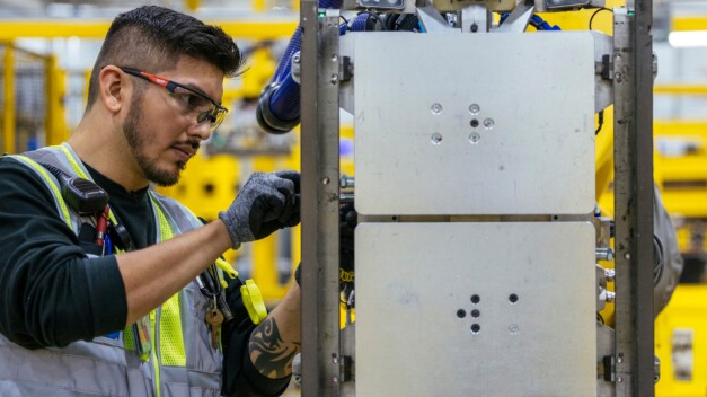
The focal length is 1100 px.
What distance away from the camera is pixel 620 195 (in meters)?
2.03

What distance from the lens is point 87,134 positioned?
245 cm

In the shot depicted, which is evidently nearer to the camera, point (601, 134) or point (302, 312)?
point (302, 312)

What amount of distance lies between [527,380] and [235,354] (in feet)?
3.02

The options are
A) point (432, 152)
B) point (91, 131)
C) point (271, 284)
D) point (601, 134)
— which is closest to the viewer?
point (432, 152)

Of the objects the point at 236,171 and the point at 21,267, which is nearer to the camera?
the point at 21,267

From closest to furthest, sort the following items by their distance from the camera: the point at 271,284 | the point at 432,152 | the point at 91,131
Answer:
the point at 432,152, the point at 91,131, the point at 271,284

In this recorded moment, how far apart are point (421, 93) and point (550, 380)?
572 mm

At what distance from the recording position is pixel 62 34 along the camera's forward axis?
6771 mm

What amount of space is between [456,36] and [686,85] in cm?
794

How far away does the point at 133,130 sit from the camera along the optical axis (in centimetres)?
239

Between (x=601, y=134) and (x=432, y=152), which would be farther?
(x=601, y=134)

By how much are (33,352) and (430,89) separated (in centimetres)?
97

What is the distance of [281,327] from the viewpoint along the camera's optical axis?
8.39 ft

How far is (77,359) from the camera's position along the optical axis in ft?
7.39

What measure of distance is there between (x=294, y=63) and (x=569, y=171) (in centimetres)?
55

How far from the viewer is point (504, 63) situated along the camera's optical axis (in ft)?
6.48

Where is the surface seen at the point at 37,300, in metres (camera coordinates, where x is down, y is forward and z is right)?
(0.19, 2.03, -0.58)

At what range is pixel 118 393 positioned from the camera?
2.29 meters

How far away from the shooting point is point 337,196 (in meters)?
2.03

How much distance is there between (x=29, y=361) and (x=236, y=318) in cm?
63

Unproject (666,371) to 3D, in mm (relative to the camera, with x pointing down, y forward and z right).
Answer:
(744, 4723, 1348)

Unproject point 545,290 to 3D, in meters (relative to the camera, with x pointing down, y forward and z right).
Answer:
(0.17, 1.99, 0.35)
